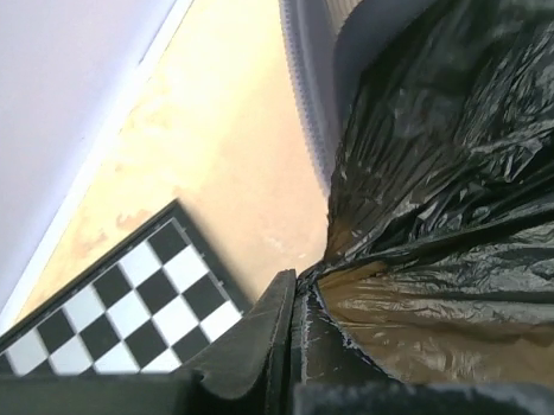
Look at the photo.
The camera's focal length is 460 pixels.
### Out of the spot at 203,295 and the spot at 115,153, which one is the farther away?
spot at 115,153

### what's the real distance the spot at 36,263 to the spot at 179,261
(Unit: inches) Roughly is fine.
7

### The spot at 36,263 — depth? (Unit: inches) Roughly is fine.
21

### Does the spot at 150,195 sit beyond the 10 inches mark from the camera? True or false?
true

